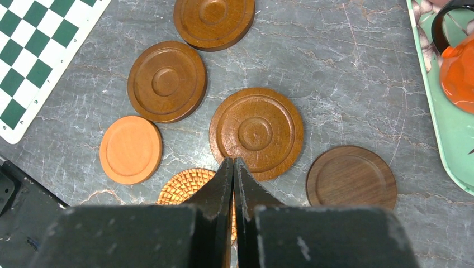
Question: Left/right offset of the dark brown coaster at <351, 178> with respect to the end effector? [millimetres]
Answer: right by 124 millimetres

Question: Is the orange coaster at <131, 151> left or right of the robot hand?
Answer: left

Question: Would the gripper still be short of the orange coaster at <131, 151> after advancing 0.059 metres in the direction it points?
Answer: yes

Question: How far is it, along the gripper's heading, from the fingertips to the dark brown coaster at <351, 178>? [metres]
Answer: approx. 0.044 metres

